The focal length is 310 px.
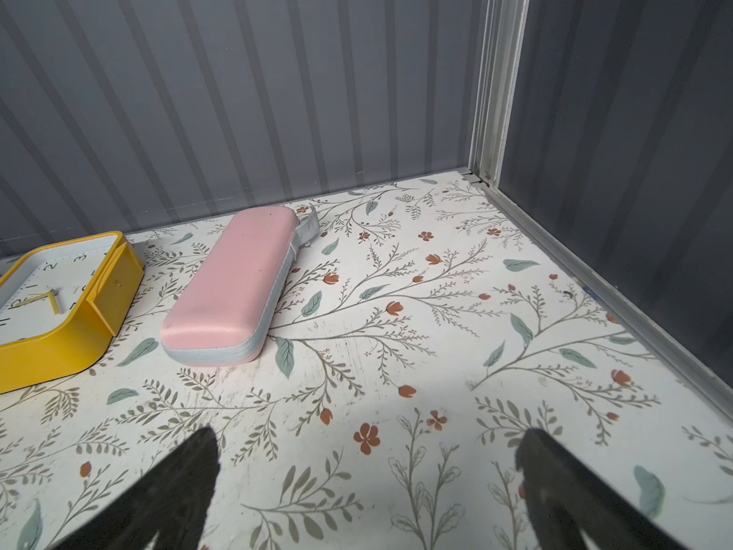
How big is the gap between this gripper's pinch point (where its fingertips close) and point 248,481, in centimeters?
13.5

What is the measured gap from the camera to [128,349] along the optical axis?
0.892 ft

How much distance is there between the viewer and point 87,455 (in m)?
0.207

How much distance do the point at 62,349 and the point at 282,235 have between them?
186mm

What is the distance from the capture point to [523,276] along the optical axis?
0.298m

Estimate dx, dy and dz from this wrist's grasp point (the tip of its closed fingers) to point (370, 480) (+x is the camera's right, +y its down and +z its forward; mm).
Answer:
(0, 63, 86)

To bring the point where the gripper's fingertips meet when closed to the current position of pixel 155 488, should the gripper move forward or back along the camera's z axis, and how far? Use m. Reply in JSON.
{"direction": "back", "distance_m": 0.024}

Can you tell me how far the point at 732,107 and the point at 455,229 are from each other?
225 millimetres

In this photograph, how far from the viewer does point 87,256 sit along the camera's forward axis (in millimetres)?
328

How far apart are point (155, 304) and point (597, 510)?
0.357m

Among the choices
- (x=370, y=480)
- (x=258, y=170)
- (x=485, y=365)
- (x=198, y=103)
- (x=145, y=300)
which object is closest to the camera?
(x=370, y=480)

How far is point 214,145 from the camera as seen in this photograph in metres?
0.404

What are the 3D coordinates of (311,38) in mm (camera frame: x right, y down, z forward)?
(-64, -259, 359)

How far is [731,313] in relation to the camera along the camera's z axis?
0.734ft

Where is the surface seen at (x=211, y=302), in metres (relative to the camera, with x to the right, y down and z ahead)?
(-0.120, 0.020, 0.243)

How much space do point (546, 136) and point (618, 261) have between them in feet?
0.524

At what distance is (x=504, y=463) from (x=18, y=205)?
599 mm

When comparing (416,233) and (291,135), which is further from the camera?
(291,135)

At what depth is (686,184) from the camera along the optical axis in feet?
0.770

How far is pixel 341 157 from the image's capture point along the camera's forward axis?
448mm

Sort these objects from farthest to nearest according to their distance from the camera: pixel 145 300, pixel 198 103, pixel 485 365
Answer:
pixel 198 103 → pixel 145 300 → pixel 485 365

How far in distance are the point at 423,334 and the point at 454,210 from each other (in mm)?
204

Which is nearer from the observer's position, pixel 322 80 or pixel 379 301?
pixel 379 301

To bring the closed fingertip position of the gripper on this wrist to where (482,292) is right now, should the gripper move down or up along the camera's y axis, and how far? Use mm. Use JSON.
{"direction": "up", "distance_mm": 34}

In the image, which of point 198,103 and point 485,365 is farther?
point 198,103

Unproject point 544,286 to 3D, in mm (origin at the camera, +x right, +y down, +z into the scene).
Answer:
(166, 10, 284)

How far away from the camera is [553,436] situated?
0.191 metres
